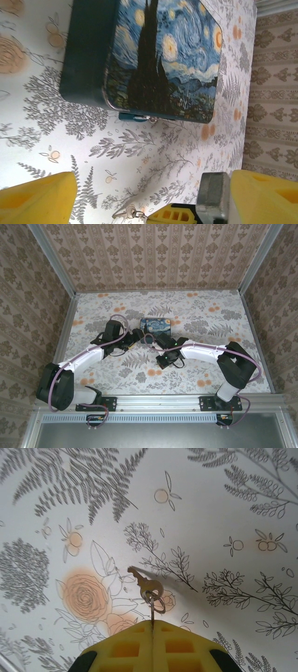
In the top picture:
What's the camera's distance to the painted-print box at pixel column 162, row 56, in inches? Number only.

6.0

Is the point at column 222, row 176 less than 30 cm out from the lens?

yes

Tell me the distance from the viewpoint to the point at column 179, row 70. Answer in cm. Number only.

17.3

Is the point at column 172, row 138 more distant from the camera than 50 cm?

no

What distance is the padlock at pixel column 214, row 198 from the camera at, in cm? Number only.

14.7

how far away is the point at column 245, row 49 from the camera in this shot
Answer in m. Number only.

0.583

